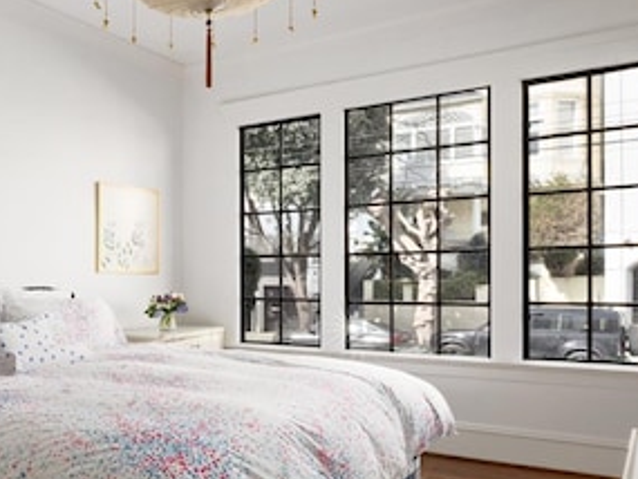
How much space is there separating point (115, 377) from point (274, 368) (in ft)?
2.43

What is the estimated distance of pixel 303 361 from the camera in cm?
348

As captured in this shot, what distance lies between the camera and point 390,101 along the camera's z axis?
202 inches

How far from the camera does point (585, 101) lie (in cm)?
470

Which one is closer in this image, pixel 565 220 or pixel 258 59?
pixel 565 220

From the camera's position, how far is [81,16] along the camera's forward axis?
14.9 feet

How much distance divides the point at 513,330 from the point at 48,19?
3542mm

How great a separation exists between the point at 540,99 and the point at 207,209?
2474 mm

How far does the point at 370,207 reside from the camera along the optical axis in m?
5.23

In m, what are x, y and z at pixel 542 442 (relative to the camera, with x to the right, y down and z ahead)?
(1.31, 1.24, 4.52)

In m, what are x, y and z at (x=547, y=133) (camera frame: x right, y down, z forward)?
(1.34, -0.63, 4.77)

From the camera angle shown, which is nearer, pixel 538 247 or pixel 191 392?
pixel 191 392

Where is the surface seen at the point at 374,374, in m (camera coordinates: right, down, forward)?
(0.24, 0.61, 3.23)

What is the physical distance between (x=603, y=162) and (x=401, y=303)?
1.46 meters

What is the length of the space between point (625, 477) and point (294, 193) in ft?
14.8

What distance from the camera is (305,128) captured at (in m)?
5.50

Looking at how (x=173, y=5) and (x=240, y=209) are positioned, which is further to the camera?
(x=240, y=209)

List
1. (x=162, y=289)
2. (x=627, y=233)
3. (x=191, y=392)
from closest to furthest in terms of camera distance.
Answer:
(x=191, y=392) < (x=627, y=233) < (x=162, y=289)

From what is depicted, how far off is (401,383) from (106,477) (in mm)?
1724

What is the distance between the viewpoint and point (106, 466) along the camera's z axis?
184 centimetres

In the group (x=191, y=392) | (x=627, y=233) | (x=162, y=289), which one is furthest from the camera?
(x=162, y=289)

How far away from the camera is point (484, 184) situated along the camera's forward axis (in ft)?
16.1

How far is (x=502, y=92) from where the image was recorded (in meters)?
4.81
